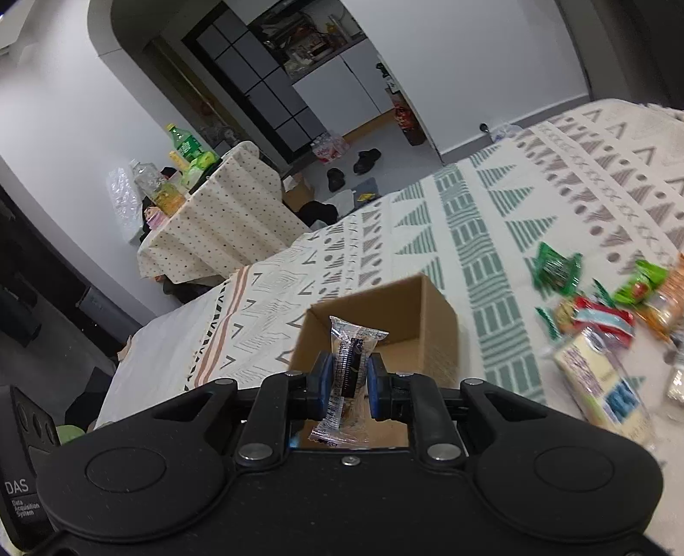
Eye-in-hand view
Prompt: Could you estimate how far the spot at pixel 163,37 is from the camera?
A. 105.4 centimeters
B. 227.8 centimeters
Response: B. 227.8 centimeters

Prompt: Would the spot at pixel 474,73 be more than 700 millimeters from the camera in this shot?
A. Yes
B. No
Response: A. Yes

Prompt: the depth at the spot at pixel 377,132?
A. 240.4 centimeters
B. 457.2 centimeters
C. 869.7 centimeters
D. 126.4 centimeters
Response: A. 240.4 centimeters

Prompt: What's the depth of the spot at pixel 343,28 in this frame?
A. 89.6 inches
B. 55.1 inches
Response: A. 89.6 inches

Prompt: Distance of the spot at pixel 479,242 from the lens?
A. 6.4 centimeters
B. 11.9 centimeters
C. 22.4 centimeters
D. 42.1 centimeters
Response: D. 42.1 centimeters

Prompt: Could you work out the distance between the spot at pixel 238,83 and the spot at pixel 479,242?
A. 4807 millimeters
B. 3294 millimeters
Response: B. 3294 millimeters

